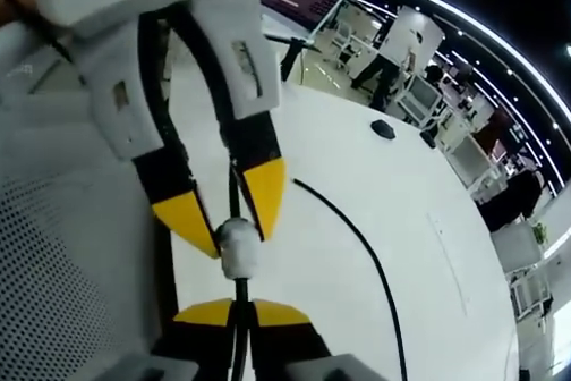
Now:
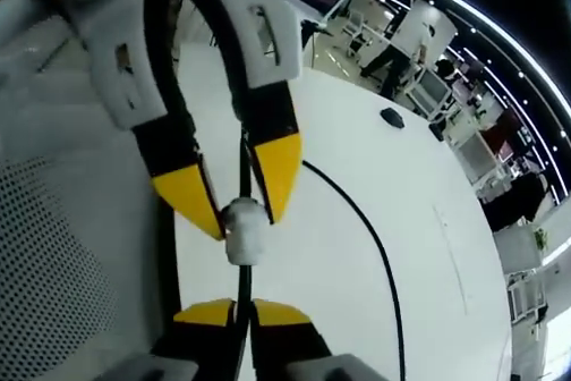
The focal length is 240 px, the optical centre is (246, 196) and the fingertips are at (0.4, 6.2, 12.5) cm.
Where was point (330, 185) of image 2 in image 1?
[319, 199]
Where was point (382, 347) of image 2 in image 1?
[380, 349]
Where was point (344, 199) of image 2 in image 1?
[334, 211]
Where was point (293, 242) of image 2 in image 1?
[286, 254]
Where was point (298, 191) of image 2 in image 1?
[286, 209]
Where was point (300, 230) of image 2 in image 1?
[292, 242]
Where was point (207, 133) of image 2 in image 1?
[199, 153]
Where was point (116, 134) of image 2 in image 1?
[111, 156]
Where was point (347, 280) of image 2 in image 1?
[340, 288]
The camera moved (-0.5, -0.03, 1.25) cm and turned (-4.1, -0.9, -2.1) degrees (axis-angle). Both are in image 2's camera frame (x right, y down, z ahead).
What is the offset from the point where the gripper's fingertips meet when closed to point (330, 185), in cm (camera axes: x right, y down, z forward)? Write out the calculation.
Same point in image 1: (319, 199)
Lens distortion: small
Without the rotation = (319, 199) rotated by (4.1, 0.9, 2.1) degrees = (323, 185)
Shift in x = 323 - 330 = -7 px, too small to triangulate
Depth by eye ≈ 34.5 cm
Right of the camera ≈ 12.6 cm
Down from the camera ≈ -1.6 cm
Offset = (right, down, depth) - fingertips = (12.6, -1.6, 34.5) - (0.4, 6.2, 12.5) = (12.2, -7.8, 22.0) cm
If I closed now, would that point be between the fingertips? no
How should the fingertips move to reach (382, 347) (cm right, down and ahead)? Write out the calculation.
Same point in image 1: (380, 349)
Lens distortion: too large to triangulate
Depth by eye ≈ 22.7 cm
Right of the camera ≈ 17.6 cm
Down from the camera ≈ 19.6 cm
Offset = (right, down, depth) - fingertips = (17.6, 19.6, 22.7) - (0.4, 6.2, 12.5) = (17.2, 13.4, 10.2) cm
If I closed now, would that point be between the fingertips? no
